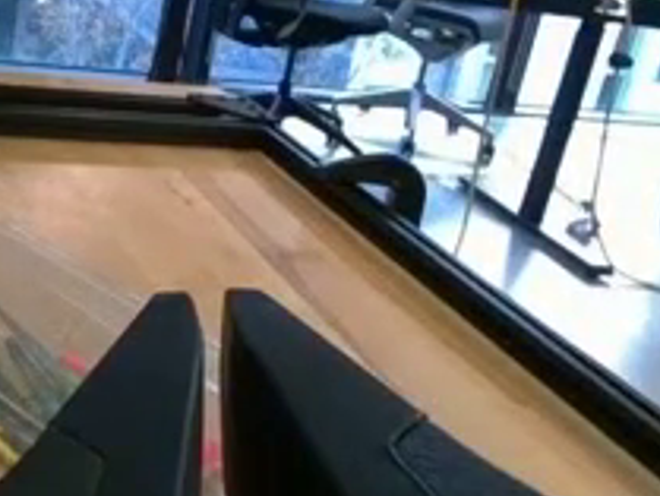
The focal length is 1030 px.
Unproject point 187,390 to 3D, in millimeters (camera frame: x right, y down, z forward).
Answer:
(-11, 11, 82)

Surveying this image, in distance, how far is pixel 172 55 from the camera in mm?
2833

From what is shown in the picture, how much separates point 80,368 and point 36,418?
48 mm

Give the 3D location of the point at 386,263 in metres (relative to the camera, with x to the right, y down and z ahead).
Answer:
(0.033, 0.009, 0.697)

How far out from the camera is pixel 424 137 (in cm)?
392.1

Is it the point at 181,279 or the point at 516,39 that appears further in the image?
the point at 516,39

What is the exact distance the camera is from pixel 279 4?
125.91 inches

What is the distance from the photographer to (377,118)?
3908mm

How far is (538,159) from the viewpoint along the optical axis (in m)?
3.543

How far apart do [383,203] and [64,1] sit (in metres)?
2.646

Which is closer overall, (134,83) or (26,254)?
(26,254)

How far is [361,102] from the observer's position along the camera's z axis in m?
3.774

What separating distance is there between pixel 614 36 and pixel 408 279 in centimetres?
303.1

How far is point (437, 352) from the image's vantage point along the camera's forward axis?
59.4cm

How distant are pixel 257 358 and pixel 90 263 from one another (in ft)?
1.675

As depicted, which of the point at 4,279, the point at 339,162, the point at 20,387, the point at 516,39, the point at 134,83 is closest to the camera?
the point at 20,387

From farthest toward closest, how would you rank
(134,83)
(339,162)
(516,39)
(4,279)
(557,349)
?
(516,39), (134,83), (339,162), (557,349), (4,279)

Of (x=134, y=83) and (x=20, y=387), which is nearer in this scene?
(x=20, y=387)

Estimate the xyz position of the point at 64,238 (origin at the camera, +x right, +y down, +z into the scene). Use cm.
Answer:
(-16.0, -0.5, 60.7)

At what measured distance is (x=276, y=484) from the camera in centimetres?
7.8

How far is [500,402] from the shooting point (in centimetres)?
55.8

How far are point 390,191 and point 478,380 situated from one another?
255 mm

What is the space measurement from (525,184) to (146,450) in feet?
12.124
